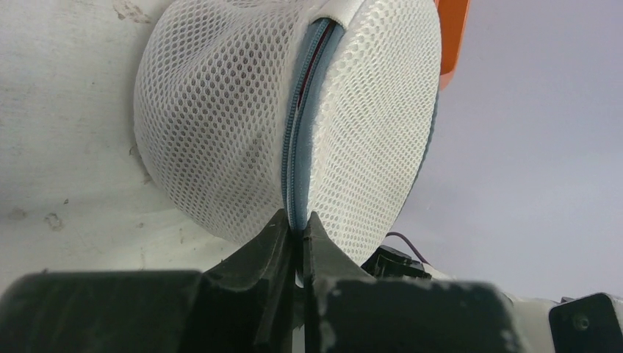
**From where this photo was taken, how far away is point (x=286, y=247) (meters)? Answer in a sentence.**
The estimated depth of point (x=286, y=247) from the camera is 0.106 meters.

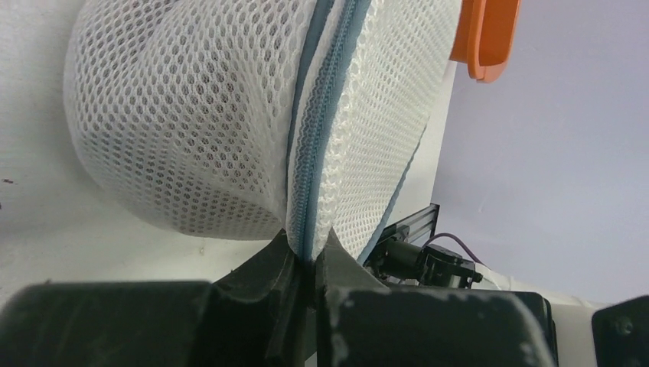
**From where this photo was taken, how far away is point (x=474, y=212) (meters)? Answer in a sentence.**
The estimated depth of point (x=474, y=212) from the camera is 0.772 meters.

